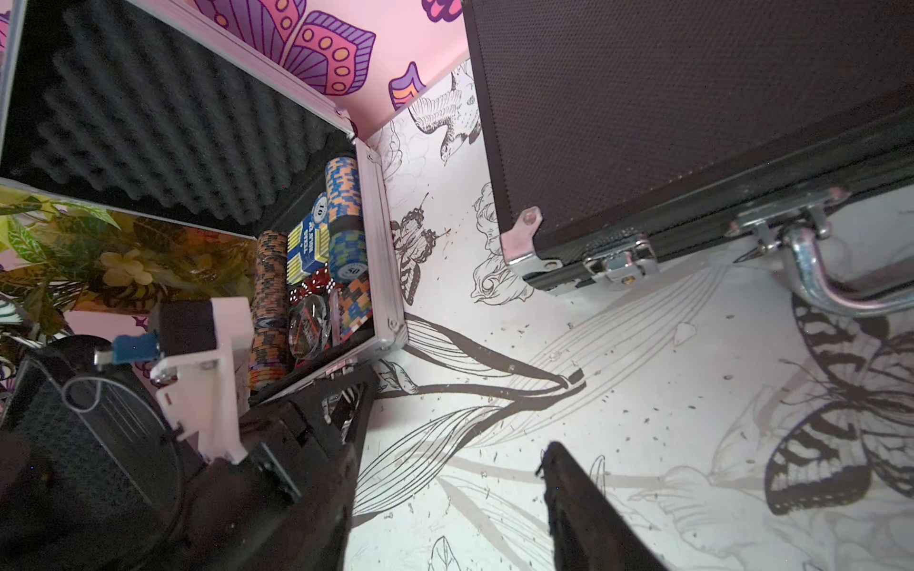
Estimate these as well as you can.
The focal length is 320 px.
Query: Right or left: which way to slide the gripper toward the small silver case @ 381,247?
Result: Left.
Query: Along the line the hand is pointing, how far ahead of the fingertips does the small silver case @ 381,247 lie? A rough figure will do.
Result: About 20 cm.
